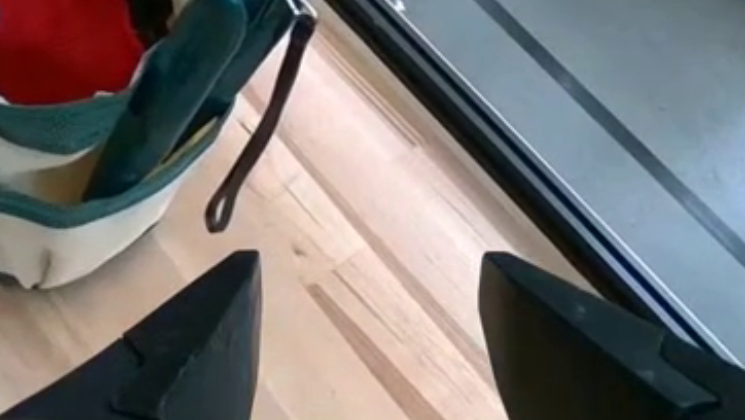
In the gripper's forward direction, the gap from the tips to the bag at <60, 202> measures 8.8 cm.
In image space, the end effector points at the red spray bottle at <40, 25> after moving up.
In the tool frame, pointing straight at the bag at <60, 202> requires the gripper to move down.
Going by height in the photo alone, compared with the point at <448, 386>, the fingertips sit higher.
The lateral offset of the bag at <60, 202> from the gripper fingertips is 8.9 cm left.
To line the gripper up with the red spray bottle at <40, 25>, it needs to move 11.3 cm left.
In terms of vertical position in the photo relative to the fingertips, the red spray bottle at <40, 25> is further up.
